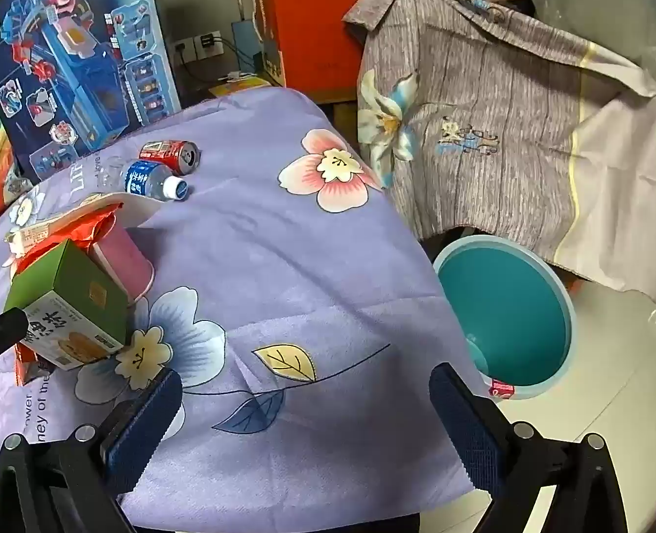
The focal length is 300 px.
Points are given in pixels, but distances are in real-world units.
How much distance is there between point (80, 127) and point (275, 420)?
0.648 m

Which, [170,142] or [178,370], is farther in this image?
[170,142]

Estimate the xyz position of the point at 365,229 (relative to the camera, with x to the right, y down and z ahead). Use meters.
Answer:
(0.039, -0.039, 0.310)

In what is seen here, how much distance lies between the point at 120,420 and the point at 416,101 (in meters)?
0.661

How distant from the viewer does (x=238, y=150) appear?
431 millimetres

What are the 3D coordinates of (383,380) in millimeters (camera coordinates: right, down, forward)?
(43, 85, 212)

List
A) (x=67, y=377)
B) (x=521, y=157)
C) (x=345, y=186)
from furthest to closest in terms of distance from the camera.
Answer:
(x=521, y=157) → (x=345, y=186) → (x=67, y=377)

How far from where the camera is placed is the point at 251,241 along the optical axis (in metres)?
0.312

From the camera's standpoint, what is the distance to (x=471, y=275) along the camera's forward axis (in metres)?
0.428

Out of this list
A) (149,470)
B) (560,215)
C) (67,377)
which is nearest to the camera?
(149,470)

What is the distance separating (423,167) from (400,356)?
1.381 ft

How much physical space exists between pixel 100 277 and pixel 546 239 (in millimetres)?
605

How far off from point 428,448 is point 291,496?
101 mm

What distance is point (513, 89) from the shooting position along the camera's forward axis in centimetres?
47.3

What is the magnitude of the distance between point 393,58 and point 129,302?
588 millimetres

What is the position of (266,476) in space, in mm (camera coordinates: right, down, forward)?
(-40, 143, 165)

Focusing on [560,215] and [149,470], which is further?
[560,215]

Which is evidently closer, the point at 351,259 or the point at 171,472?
the point at 171,472

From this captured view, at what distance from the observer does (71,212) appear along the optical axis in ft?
0.670

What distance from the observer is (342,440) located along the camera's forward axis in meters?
0.185

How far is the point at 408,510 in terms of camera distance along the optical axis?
0.160 m

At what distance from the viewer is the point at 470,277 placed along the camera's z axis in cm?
43.1

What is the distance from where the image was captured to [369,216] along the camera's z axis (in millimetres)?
319
